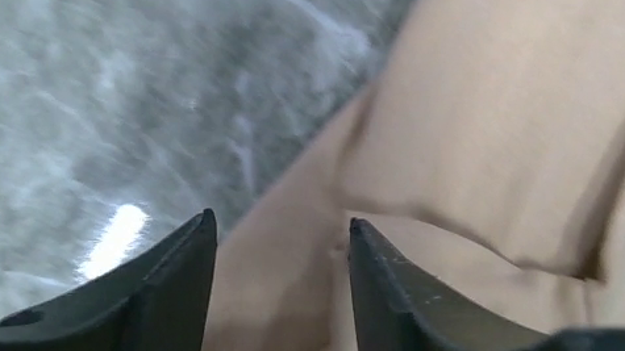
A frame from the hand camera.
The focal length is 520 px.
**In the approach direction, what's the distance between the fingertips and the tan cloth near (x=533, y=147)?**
0.050 meters

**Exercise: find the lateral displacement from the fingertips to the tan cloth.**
Right by 0.093 meters

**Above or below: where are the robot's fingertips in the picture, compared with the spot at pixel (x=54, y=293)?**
Above

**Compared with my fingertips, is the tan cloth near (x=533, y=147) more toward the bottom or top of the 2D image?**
Top

